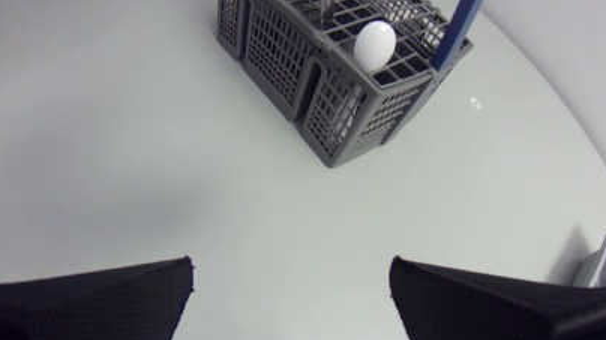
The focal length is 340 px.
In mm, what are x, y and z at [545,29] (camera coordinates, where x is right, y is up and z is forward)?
(462, 272, 488)

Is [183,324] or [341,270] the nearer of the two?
[183,324]

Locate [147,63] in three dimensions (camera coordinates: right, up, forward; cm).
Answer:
(-17.1, 11.9, 33.7)

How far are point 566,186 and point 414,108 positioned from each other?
1.036ft

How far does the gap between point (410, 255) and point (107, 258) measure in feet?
0.867

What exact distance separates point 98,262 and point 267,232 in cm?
14.6

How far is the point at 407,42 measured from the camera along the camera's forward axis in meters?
0.254

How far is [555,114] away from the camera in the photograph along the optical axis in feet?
1.562

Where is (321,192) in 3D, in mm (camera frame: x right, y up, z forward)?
(17, -20, 307)

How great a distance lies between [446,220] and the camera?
322mm

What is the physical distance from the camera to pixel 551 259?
13.04 inches

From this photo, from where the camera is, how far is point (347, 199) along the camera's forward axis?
1.015 feet

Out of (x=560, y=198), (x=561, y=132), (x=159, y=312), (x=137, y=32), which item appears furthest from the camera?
(x=561, y=132)

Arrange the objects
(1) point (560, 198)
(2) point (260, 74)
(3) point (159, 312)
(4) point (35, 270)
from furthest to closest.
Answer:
(1) point (560, 198) → (2) point (260, 74) → (4) point (35, 270) → (3) point (159, 312)

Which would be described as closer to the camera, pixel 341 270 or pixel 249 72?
pixel 341 270

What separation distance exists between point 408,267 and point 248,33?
286 millimetres

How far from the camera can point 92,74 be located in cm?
31.6

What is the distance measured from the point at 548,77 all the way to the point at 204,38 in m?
0.622

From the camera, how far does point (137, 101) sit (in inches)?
12.28

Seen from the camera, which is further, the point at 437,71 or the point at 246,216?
the point at 246,216

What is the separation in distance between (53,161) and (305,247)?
252 mm

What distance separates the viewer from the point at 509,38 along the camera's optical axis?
56.5 cm

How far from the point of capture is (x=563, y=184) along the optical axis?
398 millimetres
